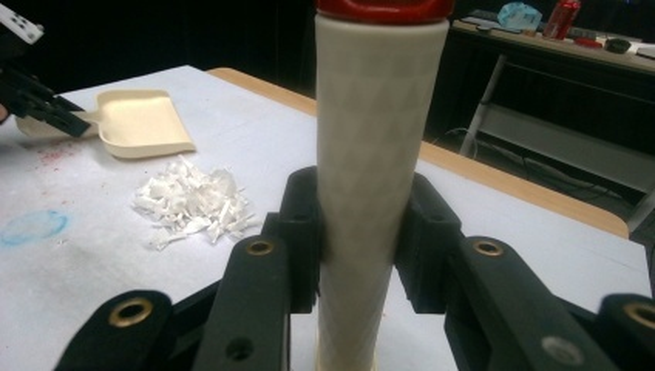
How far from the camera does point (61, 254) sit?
0.287m

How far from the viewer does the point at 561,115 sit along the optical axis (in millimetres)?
1402

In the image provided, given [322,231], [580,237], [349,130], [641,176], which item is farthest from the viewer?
[641,176]

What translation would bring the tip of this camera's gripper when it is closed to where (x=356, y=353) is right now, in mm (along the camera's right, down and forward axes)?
(3, 56, 17)

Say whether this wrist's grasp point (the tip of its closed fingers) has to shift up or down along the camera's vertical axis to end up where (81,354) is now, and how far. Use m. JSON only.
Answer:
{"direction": "down", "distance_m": 0.017}

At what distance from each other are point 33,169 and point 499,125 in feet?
5.434

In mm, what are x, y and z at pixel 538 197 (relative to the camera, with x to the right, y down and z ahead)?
(301, 15, 473)

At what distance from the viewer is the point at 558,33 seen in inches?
40.04

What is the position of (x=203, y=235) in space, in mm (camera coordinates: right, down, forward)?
(-119, 48, 324)

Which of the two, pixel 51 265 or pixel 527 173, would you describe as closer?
pixel 51 265

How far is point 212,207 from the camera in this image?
13.73 inches

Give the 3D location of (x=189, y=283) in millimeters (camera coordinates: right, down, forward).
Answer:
(-114, 81, 278)

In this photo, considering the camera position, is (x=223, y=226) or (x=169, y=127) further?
(x=169, y=127)

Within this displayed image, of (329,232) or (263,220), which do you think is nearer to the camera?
(329,232)

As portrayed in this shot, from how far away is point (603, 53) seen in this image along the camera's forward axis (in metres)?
0.957

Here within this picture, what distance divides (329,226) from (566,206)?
0.500 metres

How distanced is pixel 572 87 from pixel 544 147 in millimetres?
271

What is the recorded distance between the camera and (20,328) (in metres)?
0.235

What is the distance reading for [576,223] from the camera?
39.9 cm

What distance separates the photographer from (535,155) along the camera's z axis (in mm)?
1752

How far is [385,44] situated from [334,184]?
34 mm

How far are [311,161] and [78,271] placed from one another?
10.89 inches

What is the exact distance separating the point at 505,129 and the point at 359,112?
1.709 meters

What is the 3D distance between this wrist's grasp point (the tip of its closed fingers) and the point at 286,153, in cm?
35.7

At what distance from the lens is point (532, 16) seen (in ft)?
3.504

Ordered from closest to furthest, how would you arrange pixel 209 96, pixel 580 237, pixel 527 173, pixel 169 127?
pixel 580 237 < pixel 169 127 < pixel 209 96 < pixel 527 173

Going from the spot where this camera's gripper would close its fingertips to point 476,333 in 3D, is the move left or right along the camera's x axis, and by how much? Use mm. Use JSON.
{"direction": "right", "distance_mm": 22}
